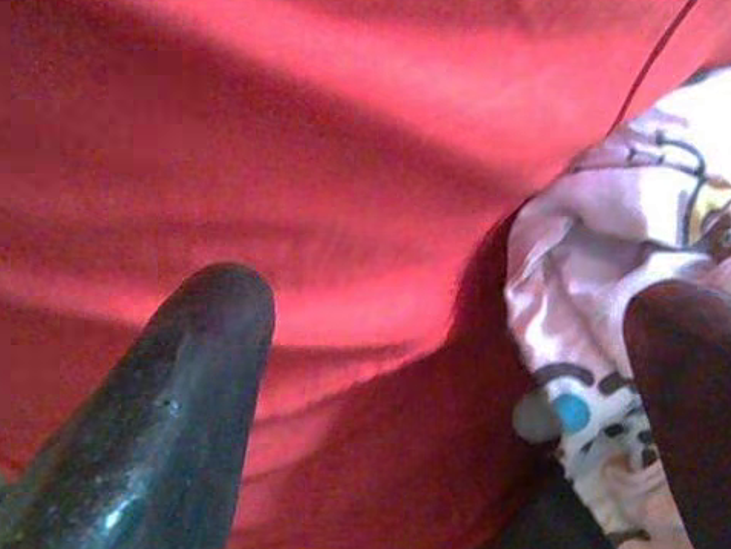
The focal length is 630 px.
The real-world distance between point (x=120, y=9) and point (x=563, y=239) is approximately 32.3 cm.
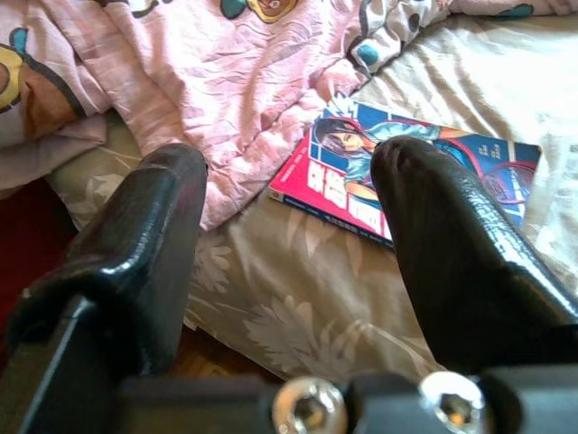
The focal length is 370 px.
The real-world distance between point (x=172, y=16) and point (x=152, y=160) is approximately 41.6 cm.
